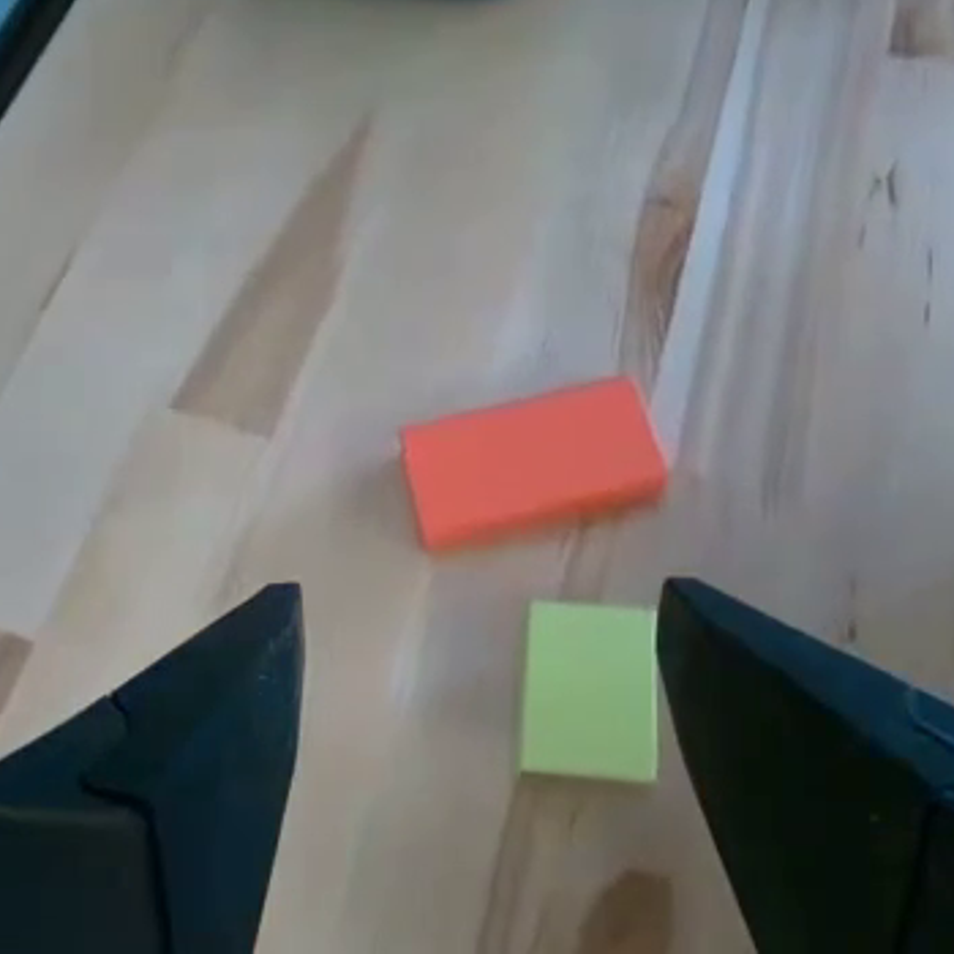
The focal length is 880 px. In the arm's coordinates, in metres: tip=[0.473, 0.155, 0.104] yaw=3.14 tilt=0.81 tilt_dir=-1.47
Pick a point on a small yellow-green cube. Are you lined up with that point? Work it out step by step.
Small yellow-green cube: at (587, 688)
Where the gripper would land if lowered straight down: (501, 743)
Gap right in the picture ≈ 0.019 m
Gap up in the picture ≈ 0.009 m
Picture right, in the arm's axes = (cos(yaw), sin(yaw)) = (cos(3.14), sin(3.14)) = (-1.000, 0.002)
Picture up, in the arm's axes = (-sin(yaw), cos(yaw)) = (-0.002, -1.000)
Move = gap right * picture right + gap up * picture up = 0.019 * (-1.000, 0.002) + 0.009 * (-0.002, -1.000) = (-0.019, -0.009) m
Goal = tip + move = (0.473, 0.155) + (-0.019, -0.009) = (0.454, 0.146) m
Length of the move = sqrt((-0.019)^2 + (-0.009)^2) = 0.021 m
Lined up (within 0.02 m)? 0.021 >= 0.02, so no
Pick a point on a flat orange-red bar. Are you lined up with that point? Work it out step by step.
Flat orange-red bar: at (532, 464)
Where the gripper would land if lowered straight down: (501, 743)
Gap right in the picture ≈ 0.010 m
Gap up in the picture ≈ 0.062 m
Picture right, in the arm's axes = (cos(yaw), sin(yaw)) = (cos(3.14), sin(3.14)) = (-1.000, 0.002)
Picture up, in the arm's axes = (-sin(yaw), cos(yaw)) = (-0.002, -1.000)
Move = gap right * picture right + gap up * picture up = 0.010 * (-1.000, 0.002) + 0.062 * (-0.002, -1.000) = (-0.010, -0.062) m
Goal = tip + move = (0.473, 0.155) + (-0.010, -0.062) = (0.463, 0.093) m
Length of the move = sqrt((-0.010)^2 + (-0.062)^2) = 0.063 m
Lined up (within 0.02 m)? 0.063 >= 0.02, so no
